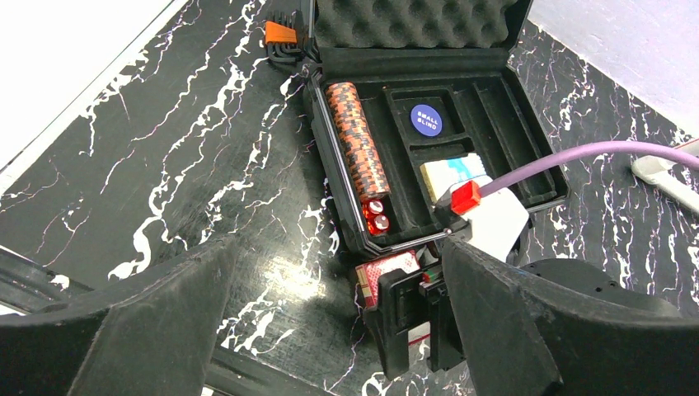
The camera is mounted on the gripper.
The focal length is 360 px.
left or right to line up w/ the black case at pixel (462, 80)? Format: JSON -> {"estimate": "right"}
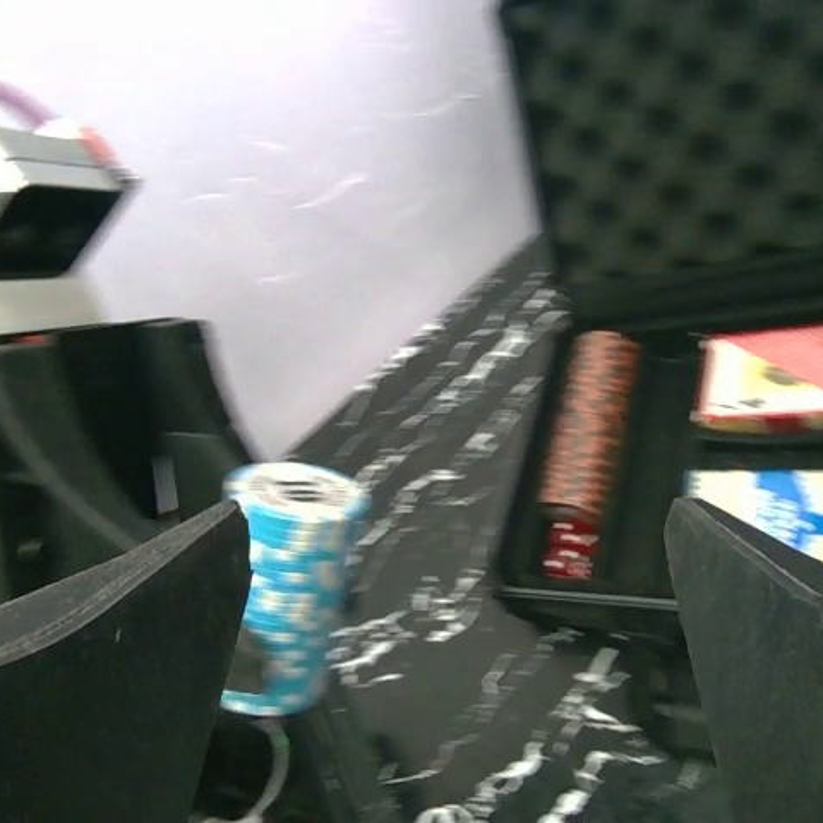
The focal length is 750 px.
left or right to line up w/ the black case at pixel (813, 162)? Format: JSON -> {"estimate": "right"}
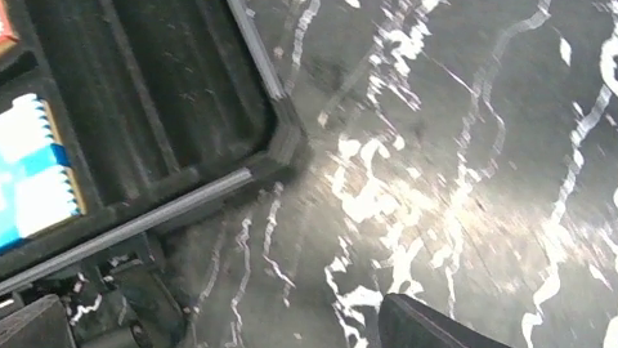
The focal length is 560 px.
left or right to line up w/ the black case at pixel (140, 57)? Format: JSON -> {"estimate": "left"}
